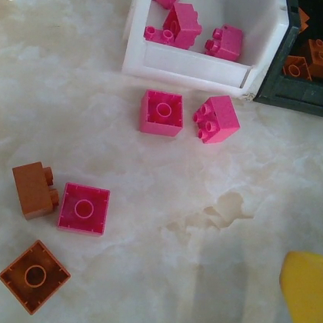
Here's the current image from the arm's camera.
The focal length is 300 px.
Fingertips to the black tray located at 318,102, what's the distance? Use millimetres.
267 mm.

